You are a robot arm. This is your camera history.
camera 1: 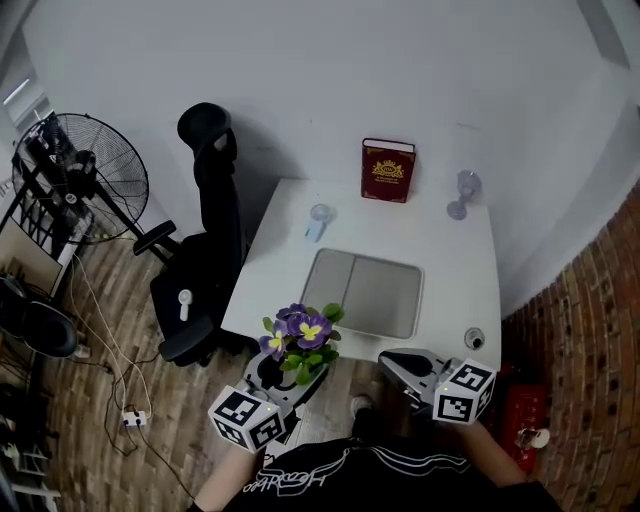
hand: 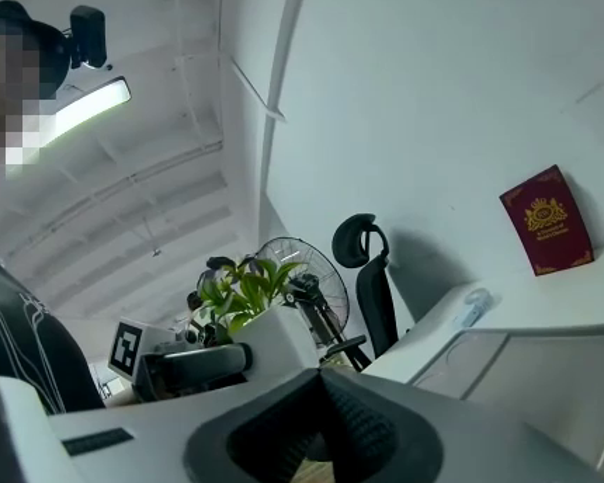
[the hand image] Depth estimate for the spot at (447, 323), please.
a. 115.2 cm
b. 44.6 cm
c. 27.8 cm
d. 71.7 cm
b
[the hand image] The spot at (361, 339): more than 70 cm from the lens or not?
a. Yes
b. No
a
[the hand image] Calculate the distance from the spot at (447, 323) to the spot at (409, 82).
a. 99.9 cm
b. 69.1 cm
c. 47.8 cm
b
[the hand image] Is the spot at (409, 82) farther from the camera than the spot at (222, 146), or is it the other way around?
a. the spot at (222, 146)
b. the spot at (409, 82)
a
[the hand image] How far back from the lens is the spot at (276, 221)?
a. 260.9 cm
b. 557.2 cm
a
